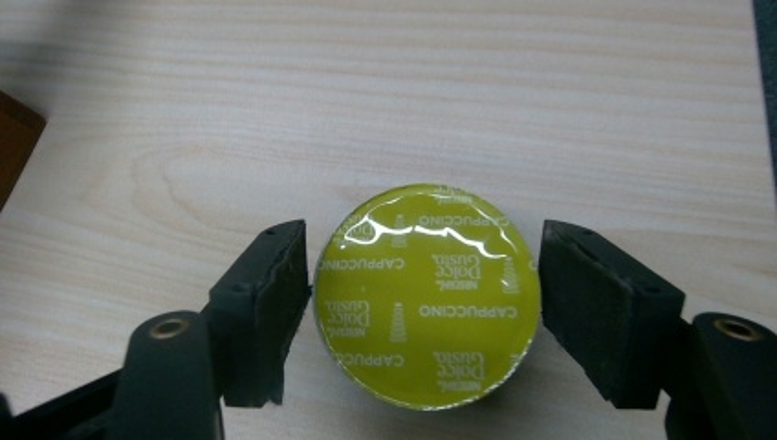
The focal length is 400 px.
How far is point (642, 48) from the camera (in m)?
0.145
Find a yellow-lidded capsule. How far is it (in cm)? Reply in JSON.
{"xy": [426, 305], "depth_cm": 7.6}
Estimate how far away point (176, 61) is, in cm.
16.9
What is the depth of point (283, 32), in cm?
16.7
